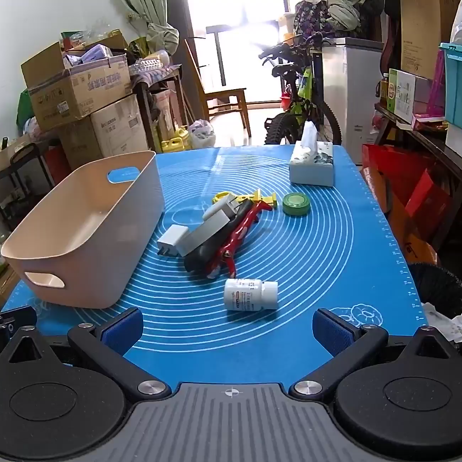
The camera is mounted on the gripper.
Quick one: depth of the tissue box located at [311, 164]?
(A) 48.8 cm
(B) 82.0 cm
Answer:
A
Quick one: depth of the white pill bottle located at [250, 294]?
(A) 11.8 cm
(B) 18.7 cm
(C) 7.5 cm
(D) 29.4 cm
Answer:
D
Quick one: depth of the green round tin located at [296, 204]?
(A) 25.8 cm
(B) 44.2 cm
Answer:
B
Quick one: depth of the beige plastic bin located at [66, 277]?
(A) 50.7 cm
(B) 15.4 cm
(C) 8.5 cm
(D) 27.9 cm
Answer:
D
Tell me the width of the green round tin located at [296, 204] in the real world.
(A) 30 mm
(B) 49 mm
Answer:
B
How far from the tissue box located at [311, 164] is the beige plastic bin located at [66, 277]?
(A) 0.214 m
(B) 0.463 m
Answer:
B
